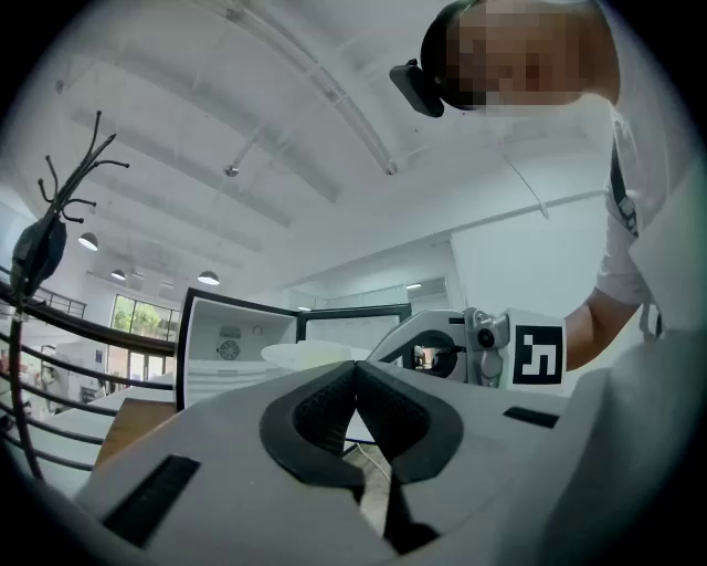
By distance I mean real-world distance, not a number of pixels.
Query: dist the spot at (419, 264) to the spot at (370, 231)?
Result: around 1.76 metres
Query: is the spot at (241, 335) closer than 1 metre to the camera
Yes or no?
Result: yes
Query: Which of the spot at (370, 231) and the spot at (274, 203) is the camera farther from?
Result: the spot at (274, 203)
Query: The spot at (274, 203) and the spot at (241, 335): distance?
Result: around 4.04 metres
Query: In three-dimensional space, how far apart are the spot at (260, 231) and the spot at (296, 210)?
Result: around 1.36 metres
